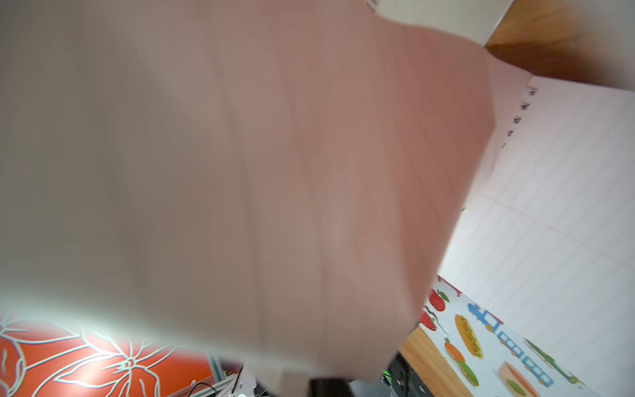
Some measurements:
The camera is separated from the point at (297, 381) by 6.1 centimetres.
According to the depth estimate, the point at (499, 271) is 21.1 centimetres from the camera.
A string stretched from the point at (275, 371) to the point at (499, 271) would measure 23.8 centimetres.
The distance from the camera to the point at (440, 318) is 29.9 centimetres.
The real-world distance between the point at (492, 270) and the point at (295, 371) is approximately 23.9 centimetres.
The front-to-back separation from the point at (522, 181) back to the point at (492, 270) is 3.7 centimetres.
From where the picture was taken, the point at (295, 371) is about 6.4 centimetres away.
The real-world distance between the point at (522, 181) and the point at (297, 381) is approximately 22.0 centimetres.
